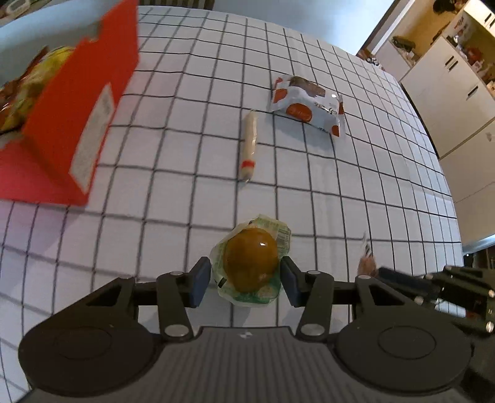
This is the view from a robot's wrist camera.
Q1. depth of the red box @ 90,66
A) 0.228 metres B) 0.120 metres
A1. B

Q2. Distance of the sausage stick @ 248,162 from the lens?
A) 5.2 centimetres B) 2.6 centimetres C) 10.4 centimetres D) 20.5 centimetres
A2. D

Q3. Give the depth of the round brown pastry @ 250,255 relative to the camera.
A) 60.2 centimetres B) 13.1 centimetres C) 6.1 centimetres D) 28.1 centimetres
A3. B

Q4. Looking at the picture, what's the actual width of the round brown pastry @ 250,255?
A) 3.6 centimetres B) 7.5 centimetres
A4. A

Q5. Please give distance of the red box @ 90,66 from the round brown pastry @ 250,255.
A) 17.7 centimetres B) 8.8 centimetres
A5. A

